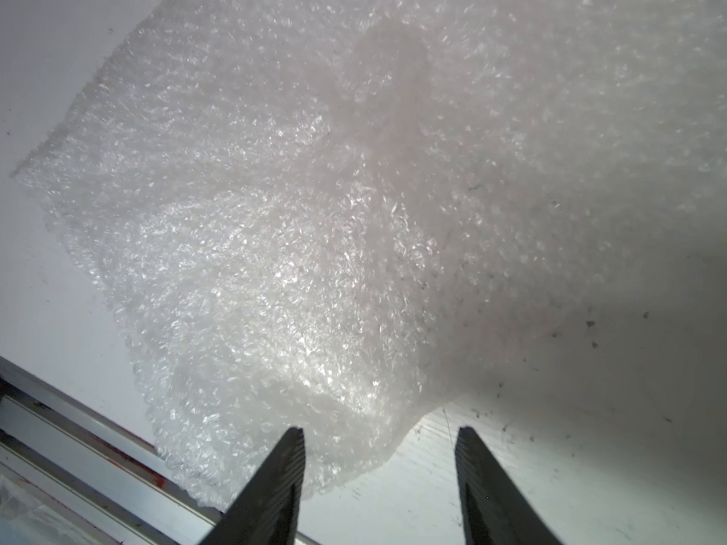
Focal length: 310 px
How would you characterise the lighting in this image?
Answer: The lighting is uneven, with bright glints across the centre and left of the view and a dimmer area towards the right.
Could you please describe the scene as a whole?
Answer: A translucent, textured white sheet resembling bubble wrap or packing foam lies spread over a pale surface marked with small dark specks. Two dark gripper fingers extend into view from the bottom edge. Metallic rails run diagonally across the lower-left corner, with a pale, plastic-like material partly visible beyond them.
From where the camera stands, is point (90,77) or point (479,180) closer?
Answer: That's point (479,180).
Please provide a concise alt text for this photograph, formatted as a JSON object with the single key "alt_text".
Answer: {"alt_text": "A crumpled sheet of translucent white packing material on a pale, speckled surface, with two dark gripper fingers at the bottom edge."}
What's the range from the camera to the sheet @ (276,235) (inches)?
Answer: About 7.3 inches from the camera.
What's the range from the camera to point (48,143) (inches)?
Answer: Around 9.1 inches.
